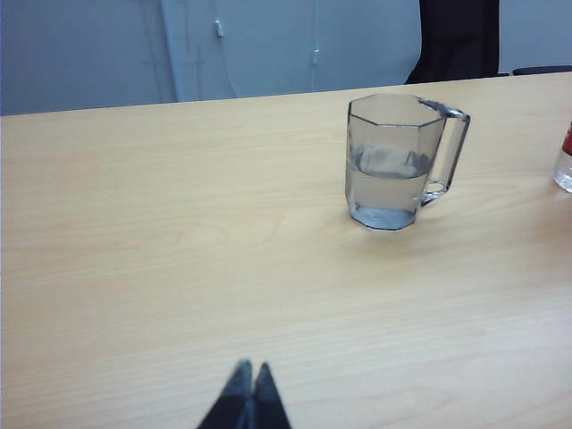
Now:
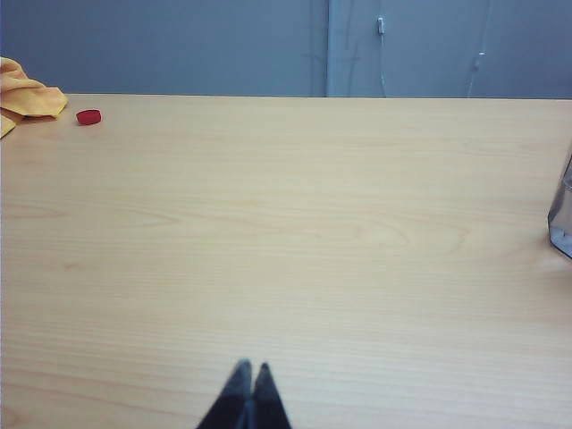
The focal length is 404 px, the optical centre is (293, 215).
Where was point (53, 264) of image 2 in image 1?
out of view
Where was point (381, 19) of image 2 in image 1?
[218, 21]
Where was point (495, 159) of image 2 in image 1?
[311, 148]
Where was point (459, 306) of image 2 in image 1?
[272, 288]
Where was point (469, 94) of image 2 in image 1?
[313, 88]
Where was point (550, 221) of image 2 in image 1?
[348, 197]
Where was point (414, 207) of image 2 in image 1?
[236, 203]
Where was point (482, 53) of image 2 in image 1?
[317, 50]
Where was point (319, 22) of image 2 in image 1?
[155, 27]
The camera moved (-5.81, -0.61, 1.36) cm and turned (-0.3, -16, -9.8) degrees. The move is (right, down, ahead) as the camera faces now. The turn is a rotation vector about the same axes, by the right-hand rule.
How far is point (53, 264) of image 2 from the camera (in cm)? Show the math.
Same point in image 1: out of view, so can't triangulate
Depth by eye ~ 33.6 cm
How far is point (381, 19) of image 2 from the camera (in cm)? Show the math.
Same point in image 1: (218, 21)
Lens distortion: small
Without the rotation = (218, 21) rotated by (0.3, 16, 9.8) degrees = (366, 18)
Shift in x = 366 - 381 = -15 px
Pixels from centre = 366 - 293 = 73 px
Depth = (focal length * move right - pixels from centre * move ahead) / shift = (404 * (-5.81) - 73 * 1.36) / (-15) = (-2347.24 - 99.28) / (-15) = -2446.52 / (-15) = 163.1 cm
